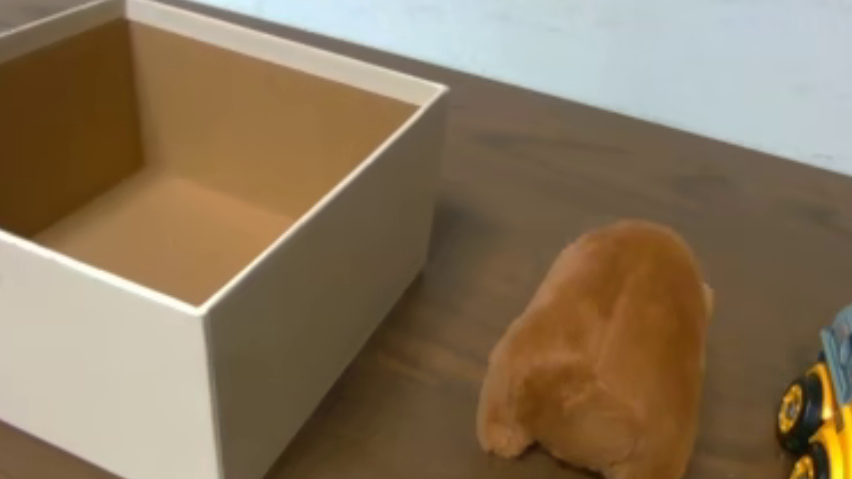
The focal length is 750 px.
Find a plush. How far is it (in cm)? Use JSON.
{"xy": [596, 367], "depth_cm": 25.8}
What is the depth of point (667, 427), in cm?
26.5
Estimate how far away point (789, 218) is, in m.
0.493
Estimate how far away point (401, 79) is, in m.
0.332
